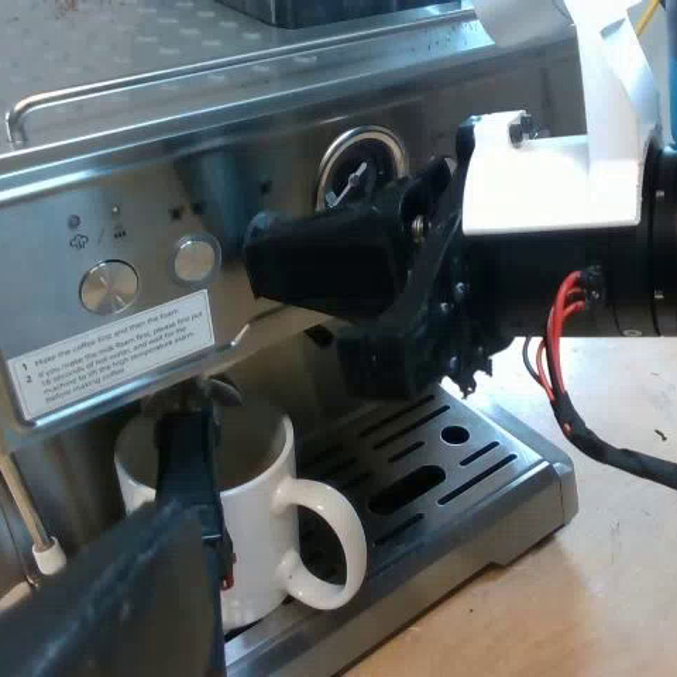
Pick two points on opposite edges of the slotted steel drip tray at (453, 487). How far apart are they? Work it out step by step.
True size ≈ 12.7 cm
Edges: (316, 437), (426, 608)
Apparent size = √((426 - 316)² + (608 - 437)²) = 203 px
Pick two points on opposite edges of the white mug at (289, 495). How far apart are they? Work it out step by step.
True size ≈ 9.1 cm
Edges: (286, 416), (294, 597)
Apparent size = √((294 - 286)² + (597 - 416)²) = 181 px
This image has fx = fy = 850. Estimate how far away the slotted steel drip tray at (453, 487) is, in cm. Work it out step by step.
Depth = focal length · true size / apparent size = 850 · 12.7 / 203 = 53.2 cm
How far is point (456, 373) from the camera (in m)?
0.241
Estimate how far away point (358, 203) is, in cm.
27.6
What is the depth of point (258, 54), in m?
0.305
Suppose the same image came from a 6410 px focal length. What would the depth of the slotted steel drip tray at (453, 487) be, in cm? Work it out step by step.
Depth = focal length · true size / apparent size = 6410 · 12.7 / 203 = 401.0 cm
